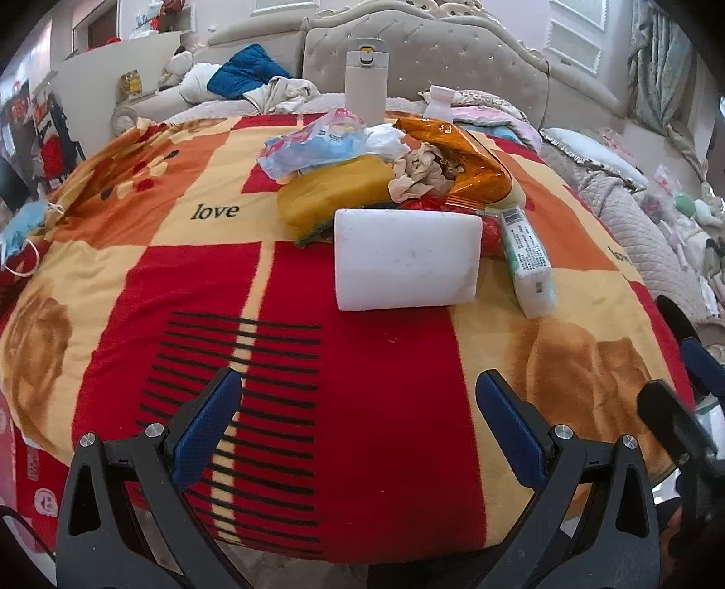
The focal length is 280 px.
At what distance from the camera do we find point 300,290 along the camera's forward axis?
18.5 cm

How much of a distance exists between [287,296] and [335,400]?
77 mm

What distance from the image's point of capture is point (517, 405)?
78 millimetres

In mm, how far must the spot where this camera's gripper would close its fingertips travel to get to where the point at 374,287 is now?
47

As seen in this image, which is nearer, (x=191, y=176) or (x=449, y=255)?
(x=449, y=255)

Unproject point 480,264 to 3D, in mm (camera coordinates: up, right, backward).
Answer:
(26, 100, -212)

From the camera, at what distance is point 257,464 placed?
0.368ft

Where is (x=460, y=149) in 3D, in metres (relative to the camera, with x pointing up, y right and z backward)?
(0.103, 0.072, -0.168)

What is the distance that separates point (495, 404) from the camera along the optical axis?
89mm

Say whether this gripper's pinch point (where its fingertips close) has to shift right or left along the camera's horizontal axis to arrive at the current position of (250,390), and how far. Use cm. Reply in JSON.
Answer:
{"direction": "left", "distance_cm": 5.8}

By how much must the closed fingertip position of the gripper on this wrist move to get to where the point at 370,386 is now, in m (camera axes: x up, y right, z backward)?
(-0.013, 0.007, -0.013)

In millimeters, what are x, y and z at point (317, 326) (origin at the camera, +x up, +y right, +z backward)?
(-18, -24, -166)

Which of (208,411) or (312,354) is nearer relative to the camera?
(208,411)

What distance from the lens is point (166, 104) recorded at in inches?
41.64

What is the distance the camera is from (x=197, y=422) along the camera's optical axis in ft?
0.23

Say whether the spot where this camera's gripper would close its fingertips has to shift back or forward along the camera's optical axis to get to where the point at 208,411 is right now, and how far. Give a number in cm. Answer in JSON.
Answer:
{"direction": "back", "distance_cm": 5.3}

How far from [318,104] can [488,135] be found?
0.84 meters

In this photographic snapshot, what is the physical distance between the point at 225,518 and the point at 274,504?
28mm

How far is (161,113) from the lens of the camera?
1.03 meters

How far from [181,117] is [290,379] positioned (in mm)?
1553

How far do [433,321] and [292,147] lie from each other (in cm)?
18.7

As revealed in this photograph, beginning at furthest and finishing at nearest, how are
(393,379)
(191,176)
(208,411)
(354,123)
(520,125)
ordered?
1. (520,125)
2. (191,176)
3. (354,123)
4. (393,379)
5. (208,411)

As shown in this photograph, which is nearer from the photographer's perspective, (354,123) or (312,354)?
(312,354)

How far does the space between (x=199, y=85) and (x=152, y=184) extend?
1.60 metres

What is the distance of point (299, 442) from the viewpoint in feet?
0.40

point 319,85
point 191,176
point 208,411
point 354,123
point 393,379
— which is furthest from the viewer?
point 319,85

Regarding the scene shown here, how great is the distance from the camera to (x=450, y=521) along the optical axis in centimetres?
9.6
